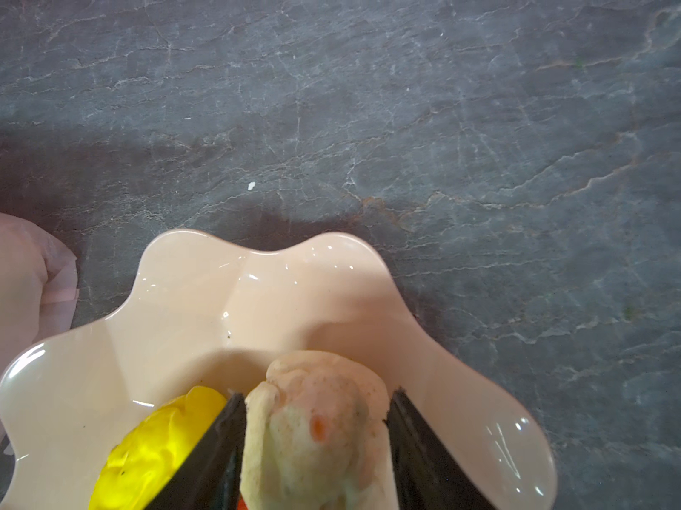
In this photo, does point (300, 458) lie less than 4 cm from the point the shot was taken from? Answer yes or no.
no
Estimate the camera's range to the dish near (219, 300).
16.3 cm
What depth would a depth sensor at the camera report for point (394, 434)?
9.1 cm
